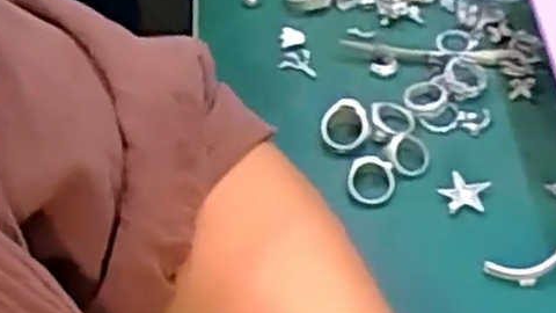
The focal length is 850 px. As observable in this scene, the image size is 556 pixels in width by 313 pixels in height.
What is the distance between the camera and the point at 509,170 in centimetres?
42.0

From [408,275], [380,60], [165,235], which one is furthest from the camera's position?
[380,60]

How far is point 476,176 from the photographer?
42.0 centimetres

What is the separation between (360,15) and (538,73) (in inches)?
4.35

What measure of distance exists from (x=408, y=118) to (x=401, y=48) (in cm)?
5.3

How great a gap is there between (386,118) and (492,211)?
3.02 inches

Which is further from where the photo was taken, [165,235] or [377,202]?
[377,202]

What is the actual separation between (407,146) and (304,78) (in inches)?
3.07

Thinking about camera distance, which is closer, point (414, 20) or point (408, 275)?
point (408, 275)

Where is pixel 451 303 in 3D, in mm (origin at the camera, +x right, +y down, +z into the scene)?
(81, 68, 387)

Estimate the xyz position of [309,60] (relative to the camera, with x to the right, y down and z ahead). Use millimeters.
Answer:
(18, -53, 480)

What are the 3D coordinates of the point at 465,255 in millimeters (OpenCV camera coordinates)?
(89, 47, 393)

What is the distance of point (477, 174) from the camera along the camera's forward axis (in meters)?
0.421

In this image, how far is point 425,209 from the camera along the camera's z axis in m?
0.412

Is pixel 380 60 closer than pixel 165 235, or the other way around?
pixel 165 235

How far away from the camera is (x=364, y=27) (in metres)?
0.501

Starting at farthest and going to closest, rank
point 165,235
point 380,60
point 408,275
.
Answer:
1. point 380,60
2. point 408,275
3. point 165,235

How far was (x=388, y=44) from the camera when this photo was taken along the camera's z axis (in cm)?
48.5

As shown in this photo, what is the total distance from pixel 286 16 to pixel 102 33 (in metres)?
0.215

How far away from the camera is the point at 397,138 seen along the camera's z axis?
428 mm

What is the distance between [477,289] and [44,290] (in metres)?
0.219

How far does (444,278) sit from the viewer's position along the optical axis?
39.2 cm

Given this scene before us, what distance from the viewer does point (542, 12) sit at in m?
0.386
